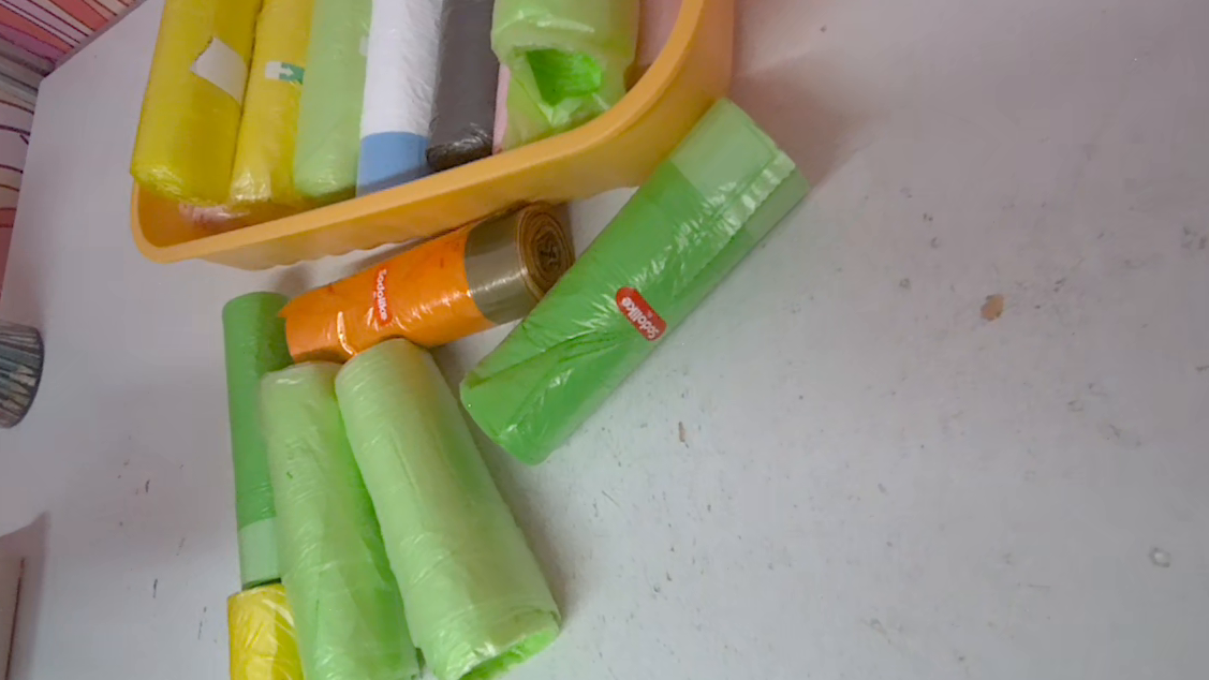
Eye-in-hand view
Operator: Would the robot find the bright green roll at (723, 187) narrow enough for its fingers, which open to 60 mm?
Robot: yep
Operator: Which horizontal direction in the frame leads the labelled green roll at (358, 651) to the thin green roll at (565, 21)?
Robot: right
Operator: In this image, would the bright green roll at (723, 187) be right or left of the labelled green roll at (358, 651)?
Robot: right
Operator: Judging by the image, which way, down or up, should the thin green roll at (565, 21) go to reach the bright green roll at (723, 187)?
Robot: down
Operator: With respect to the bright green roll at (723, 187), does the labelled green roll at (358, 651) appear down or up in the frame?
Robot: down
